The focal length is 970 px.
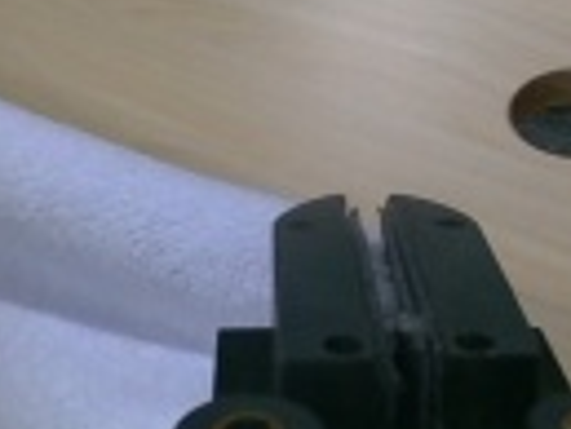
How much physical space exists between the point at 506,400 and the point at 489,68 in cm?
31.0

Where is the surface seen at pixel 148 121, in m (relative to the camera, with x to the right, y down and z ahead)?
(-0.055, -0.037, 0.389)

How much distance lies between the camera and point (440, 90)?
371mm

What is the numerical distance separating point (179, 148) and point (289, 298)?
0.290 m

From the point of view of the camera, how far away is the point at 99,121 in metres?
0.395

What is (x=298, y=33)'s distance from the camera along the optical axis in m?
0.413

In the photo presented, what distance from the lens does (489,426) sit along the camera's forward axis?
0.258ft

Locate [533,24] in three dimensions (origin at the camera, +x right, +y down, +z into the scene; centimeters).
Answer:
(10.0, -7.7, 39.0)

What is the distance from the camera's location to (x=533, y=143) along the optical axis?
346 millimetres

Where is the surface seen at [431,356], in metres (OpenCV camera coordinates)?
(0.012, 0.012, 0.081)

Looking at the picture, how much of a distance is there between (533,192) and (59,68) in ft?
0.709

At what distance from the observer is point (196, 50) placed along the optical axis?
418mm

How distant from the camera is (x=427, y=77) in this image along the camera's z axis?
37.8 centimetres

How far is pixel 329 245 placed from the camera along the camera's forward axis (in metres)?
0.101

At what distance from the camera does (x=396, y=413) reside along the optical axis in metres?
0.085
